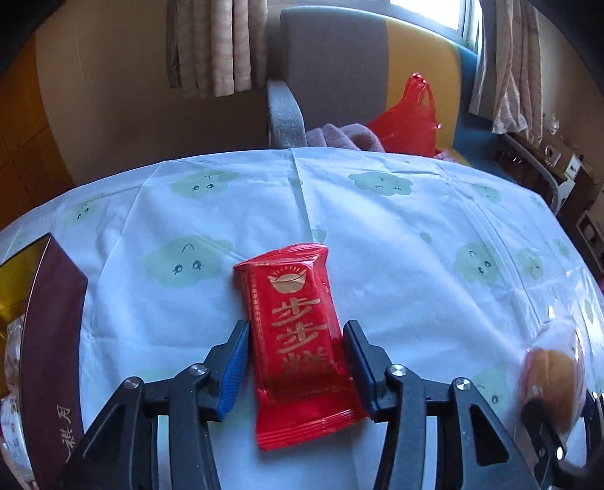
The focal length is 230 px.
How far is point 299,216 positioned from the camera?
0.579 feet

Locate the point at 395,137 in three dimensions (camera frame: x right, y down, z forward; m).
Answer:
(0.229, -0.291, 0.448)

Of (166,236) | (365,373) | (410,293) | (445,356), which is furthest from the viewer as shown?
(166,236)

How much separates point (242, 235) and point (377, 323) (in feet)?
0.360

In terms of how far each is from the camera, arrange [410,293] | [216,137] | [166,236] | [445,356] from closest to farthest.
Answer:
[445,356]
[410,293]
[166,236]
[216,137]

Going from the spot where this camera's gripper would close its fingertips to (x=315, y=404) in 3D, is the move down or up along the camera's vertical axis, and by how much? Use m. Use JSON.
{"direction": "down", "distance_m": 0.031}

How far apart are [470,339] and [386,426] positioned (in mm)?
81

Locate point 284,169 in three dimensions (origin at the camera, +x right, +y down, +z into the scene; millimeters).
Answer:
(-13, -93, 218)

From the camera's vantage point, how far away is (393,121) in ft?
1.458

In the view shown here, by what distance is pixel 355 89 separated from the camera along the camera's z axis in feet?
2.114

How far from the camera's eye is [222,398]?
0.222 feet

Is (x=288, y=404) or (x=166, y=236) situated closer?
(x=288, y=404)

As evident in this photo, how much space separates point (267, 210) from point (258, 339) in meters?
0.107

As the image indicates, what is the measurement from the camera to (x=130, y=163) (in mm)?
1005

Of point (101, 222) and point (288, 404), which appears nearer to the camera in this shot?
point (288, 404)

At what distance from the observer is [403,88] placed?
0.631 meters

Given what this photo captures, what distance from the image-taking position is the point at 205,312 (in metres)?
0.128

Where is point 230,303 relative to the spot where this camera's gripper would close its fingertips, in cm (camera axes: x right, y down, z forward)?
(-3.9, -1.1, 0.2)

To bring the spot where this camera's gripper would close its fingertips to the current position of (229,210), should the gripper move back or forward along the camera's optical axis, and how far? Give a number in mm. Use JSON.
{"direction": "forward", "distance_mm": 49}

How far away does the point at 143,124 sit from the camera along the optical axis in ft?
2.788

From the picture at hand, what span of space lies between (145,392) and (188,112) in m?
1.207

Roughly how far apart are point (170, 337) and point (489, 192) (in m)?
0.394

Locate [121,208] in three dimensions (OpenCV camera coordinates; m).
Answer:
(-0.178, -0.055, 0.180)

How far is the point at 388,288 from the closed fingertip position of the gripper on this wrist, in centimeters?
6.2

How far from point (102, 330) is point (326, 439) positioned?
15.2cm

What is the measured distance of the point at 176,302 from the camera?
0.129 meters
